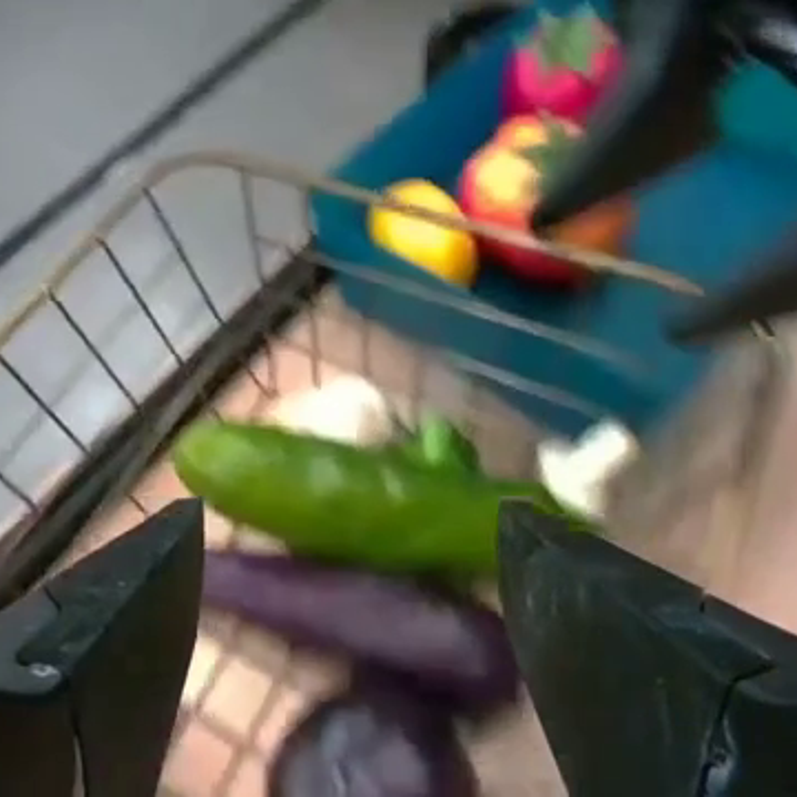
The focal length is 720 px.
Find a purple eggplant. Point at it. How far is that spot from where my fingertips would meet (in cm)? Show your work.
Where the fingertips would meet: pixel (358, 531), depth ≈ 11.0 cm
Purple eggplant: pixel (415, 632), depth ≈ 24.4 cm
Ahead = object depth − fingertip depth = 24.4 − 11.0 = 13.4 cm
Right of the fingertips ≈ 3.2 cm
Down from the fingertips ≈ 5.8 cm
Straight-line distance = √(ahead² + right² + down²) = √(13.4² + 3.2² + 5.8²) = 14.9 cm
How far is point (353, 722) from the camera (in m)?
0.223
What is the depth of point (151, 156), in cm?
184.8
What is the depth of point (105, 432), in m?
0.341
